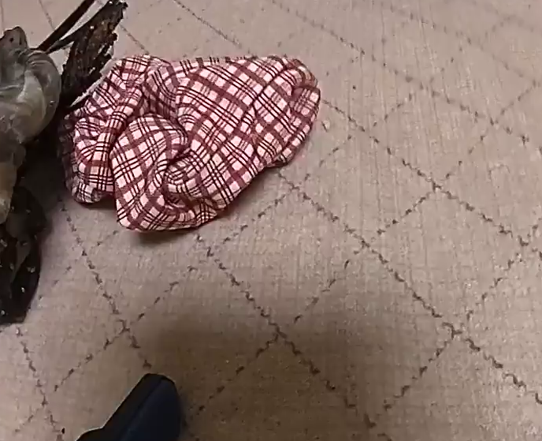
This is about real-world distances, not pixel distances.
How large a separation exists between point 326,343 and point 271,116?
6.6 centimetres

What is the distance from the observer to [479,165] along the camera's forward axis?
0.143 metres

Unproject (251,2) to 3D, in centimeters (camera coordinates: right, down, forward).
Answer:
(-1.5, -11.4, 23.8)

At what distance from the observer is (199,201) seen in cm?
13.6

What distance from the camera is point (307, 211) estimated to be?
146 mm

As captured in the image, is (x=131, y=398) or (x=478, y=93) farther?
(x=478, y=93)

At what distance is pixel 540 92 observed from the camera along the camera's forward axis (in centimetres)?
15.8

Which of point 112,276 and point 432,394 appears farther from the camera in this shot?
point 112,276

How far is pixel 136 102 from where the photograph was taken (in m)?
0.142

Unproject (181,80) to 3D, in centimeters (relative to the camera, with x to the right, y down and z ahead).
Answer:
(-2.9, -4.2, 14.3)

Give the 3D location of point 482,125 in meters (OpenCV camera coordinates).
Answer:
(0.071, -0.033, 0.153)

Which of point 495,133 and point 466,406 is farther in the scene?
point 495,133

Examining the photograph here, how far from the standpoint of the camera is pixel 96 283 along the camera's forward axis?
0.146 meters

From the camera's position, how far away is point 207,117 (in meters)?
0.134

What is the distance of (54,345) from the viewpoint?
13.5 centimetres

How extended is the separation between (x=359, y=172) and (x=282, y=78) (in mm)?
39

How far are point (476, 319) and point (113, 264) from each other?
10.9cm

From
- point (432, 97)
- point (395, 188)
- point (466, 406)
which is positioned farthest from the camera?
point (432, 97)

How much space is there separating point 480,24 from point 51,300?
0.205 m

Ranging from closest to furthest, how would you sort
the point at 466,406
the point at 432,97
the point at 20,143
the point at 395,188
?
the point at 466,406
the point at 20,143
the point at 395,188
the point at 432,97

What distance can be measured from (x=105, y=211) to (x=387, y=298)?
101 millimetres

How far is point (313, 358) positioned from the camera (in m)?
0.116

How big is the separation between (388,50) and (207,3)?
0.373 ft
